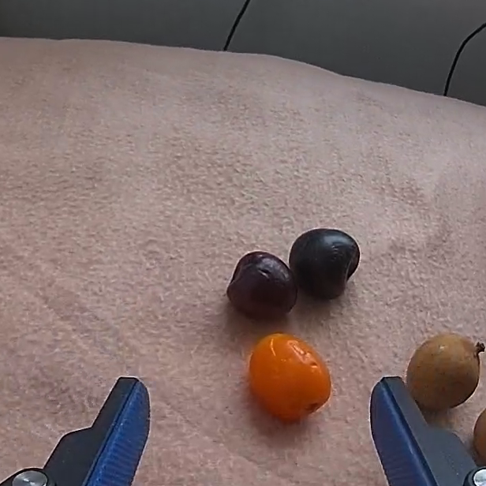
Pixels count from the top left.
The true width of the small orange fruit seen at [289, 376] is 25 mm.
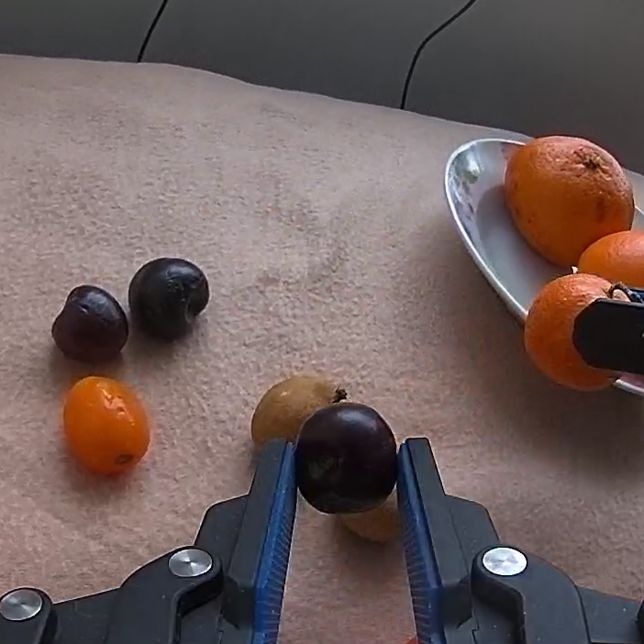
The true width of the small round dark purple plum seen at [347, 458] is 22 mm.
